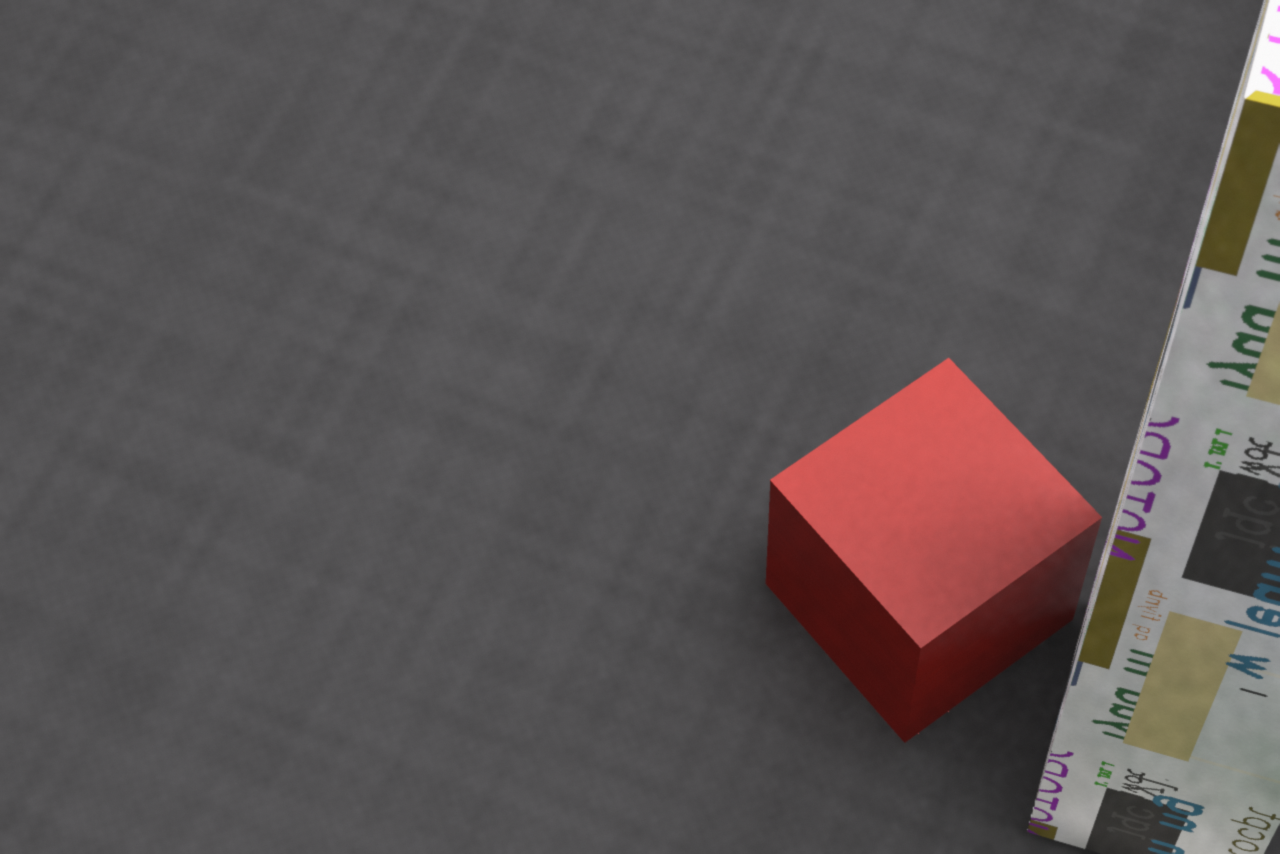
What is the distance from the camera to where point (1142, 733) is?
0.39 metres

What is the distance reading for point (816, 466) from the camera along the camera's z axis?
43.3 centimetres

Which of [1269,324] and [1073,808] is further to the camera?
[1073,808]

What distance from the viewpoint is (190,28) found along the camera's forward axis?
1.743 feet

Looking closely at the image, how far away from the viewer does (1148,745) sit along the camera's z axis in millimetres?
395

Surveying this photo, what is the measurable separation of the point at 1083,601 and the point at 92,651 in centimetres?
17.7

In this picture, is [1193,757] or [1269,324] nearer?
[1269,324]

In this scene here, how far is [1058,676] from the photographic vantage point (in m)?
0.46

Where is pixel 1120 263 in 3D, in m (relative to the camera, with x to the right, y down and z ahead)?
(0.092, -0.031, 0.498)

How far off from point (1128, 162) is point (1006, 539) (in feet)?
0.38

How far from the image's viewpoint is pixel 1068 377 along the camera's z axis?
48.5cm

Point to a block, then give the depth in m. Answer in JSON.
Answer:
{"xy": [927, 548], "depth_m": 0.425}

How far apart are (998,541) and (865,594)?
0.02 metres

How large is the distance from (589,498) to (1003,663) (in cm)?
8.1

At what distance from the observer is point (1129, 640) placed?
1.208 ft

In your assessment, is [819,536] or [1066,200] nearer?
[819,536]

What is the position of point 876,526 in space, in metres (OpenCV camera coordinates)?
(0.039, 0.016, 0.427)

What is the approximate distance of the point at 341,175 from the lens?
1.680 ft
